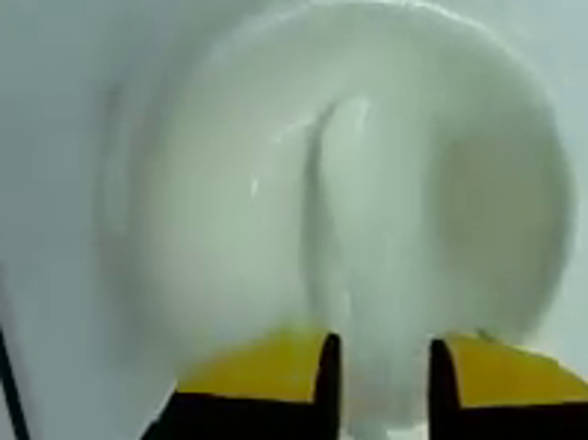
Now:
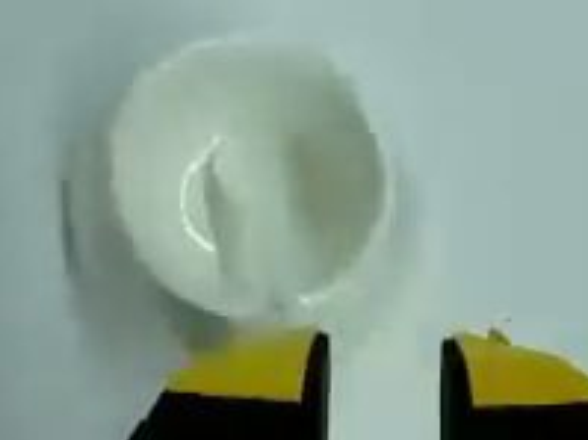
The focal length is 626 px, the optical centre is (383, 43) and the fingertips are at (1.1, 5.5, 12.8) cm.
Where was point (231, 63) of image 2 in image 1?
[382, 28]
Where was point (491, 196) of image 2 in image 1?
out of view
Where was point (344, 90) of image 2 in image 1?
[527, 86]
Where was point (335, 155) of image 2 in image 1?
[504, 176]
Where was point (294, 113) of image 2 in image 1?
[455, 107]
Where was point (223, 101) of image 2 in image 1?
[360, 70]
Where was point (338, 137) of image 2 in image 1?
[513, 153]
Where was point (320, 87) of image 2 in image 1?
[496, 78]
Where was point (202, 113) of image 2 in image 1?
[326, 75]
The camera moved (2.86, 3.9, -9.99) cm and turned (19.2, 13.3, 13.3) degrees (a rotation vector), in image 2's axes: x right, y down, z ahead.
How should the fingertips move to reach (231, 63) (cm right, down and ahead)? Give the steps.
In image 1: (382, 28)
Lens distortion: small
With the camera's turn undone = (382, 28) rotated by (-19.2, -13.3, -13.3) degrees = (252, 265)
Shift in y = 265 - 63 = 202 px
Pixels from centre = 265 - 43 = 222 px
Depth = (focal length · move down - pixels from centre · move ahead) / shift = (626 · 3.9 - 222 · (-9.99)) / 202 = (2441.4 - (-2217.78)) / 202 = 4659.18 / 202 = 23.1 cm
Right of the camera = (x - centre x) · depth / focal length = (231 - 383) · 23.1 / 626 = -5.6 cm
Down from the camera = (y - centre y) · depth / focal length = (63 - 43) · 23.1 / 626 = 0.7 cm
From the fingertips = (right, down, depth) - fingertips = (-5.6, 0.7, 23.1) - (1.1, 5.5, 12.8) = (-6.7, -4.8, 10.3) cm
Is that point where the fingertips would close? no
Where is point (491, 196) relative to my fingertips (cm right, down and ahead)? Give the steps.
In image 1: out of view, so can't triangulate
Depth ≈ 31.3 cm
Right of the camera ≈ 5.6 cm
Down from the camera ≈ 7.9 cm
From the fingertips = (right, down, depth) - fingertips = (5.6, 7.9, 31.3) - (1.1, 5.5, 12.8) = (4.5, 2.4, 18.5) cm
Is that point where the fingertips would close? no
